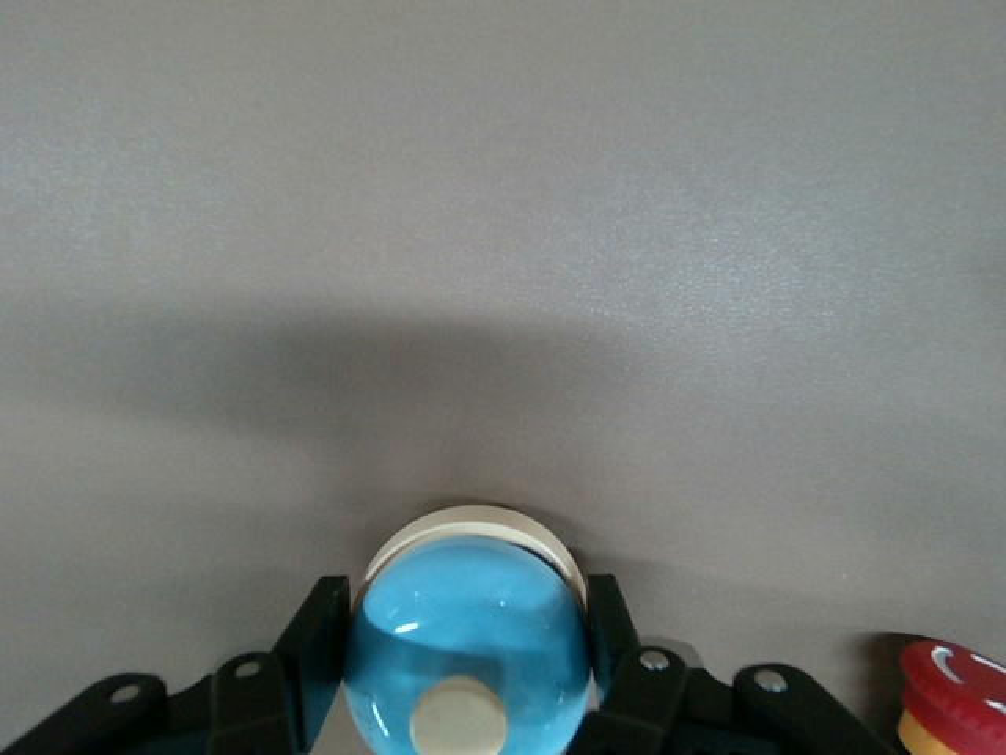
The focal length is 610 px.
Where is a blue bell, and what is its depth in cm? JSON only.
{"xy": [467, 637], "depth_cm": 12.7}
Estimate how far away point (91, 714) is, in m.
0.099
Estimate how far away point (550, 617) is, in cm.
13.2
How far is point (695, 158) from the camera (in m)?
0.155
